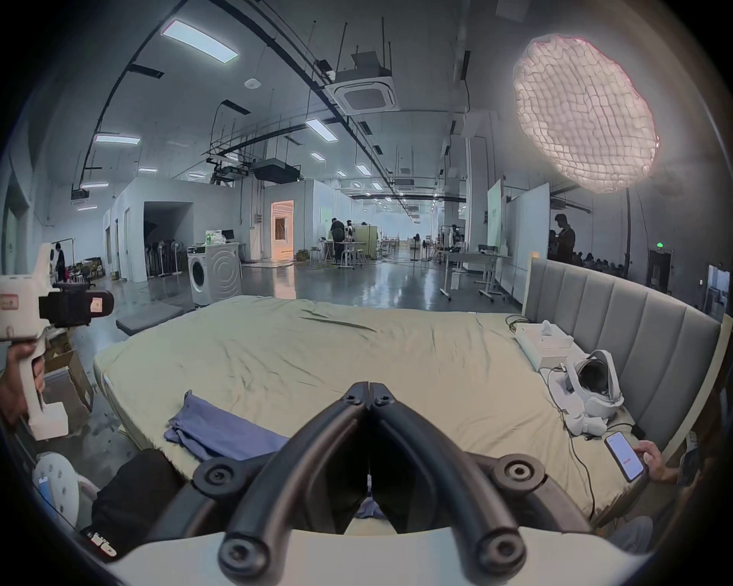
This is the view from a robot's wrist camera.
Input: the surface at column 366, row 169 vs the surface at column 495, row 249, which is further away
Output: The surface at column 366, row 169
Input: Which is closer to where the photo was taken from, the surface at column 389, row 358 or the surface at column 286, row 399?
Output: The surface at column 286, row 399
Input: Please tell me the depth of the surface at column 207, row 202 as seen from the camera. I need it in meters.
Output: 5.45 meters
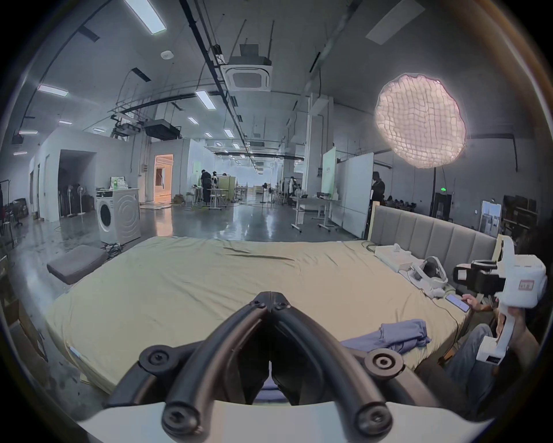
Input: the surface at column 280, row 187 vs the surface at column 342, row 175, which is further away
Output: The surface at column 280, row 187
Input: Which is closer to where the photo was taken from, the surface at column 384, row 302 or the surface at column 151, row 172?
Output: The surface at column 384, row 302
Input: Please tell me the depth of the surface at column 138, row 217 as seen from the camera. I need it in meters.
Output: 2.06 meters
